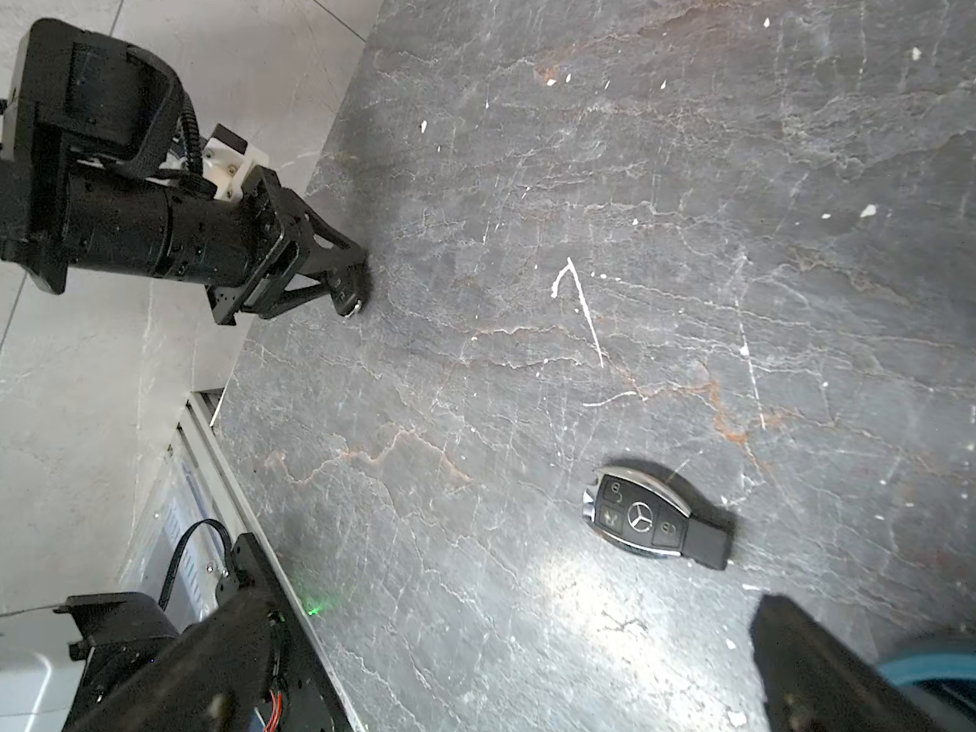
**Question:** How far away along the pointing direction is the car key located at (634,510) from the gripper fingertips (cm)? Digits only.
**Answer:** 12.3

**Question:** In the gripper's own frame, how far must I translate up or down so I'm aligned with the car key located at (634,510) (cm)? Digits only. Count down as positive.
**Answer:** 9.8

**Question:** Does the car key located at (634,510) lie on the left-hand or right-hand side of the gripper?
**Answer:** right

